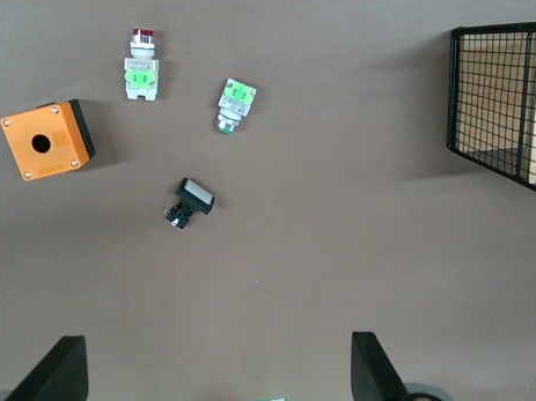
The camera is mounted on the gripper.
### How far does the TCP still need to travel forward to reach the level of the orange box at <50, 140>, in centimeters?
Around 36.0 centimeters

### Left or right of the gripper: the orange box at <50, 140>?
Left

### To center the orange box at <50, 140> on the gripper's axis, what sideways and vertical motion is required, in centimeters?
Left 22.1 centimeters, then up 7.1 centimeters

